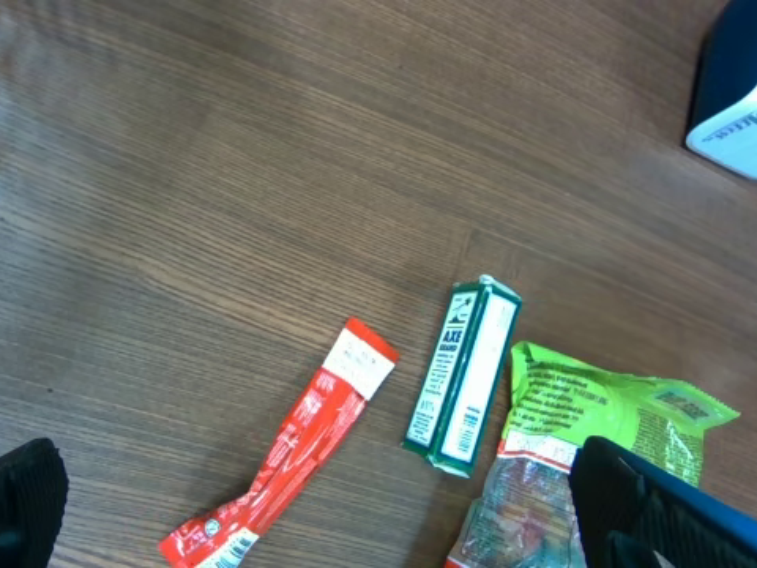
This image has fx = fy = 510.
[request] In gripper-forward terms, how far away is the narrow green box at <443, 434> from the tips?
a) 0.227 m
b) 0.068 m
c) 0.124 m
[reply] c
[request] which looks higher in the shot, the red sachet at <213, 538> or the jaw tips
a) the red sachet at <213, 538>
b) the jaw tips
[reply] b
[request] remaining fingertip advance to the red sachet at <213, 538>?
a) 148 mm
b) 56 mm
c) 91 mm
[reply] c
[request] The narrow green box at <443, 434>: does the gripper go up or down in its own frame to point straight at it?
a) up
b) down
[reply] b
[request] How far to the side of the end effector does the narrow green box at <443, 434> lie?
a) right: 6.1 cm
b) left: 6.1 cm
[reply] a
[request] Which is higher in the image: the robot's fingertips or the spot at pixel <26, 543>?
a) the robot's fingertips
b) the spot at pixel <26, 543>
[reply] a
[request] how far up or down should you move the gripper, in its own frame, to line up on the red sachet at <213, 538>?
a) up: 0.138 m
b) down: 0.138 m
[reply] b
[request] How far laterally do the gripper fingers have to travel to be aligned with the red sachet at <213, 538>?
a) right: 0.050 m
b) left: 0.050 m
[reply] b
